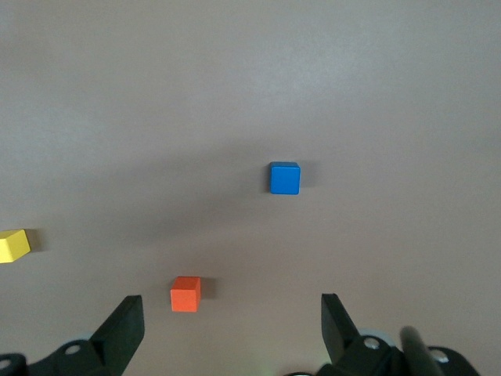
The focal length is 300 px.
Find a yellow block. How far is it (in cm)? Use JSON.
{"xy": [15, 246], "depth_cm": 58.6}
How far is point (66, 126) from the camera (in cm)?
55.6
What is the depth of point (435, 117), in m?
0.531
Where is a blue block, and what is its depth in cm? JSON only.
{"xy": [285, 177], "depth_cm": 52.2}
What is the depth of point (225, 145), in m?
0.557
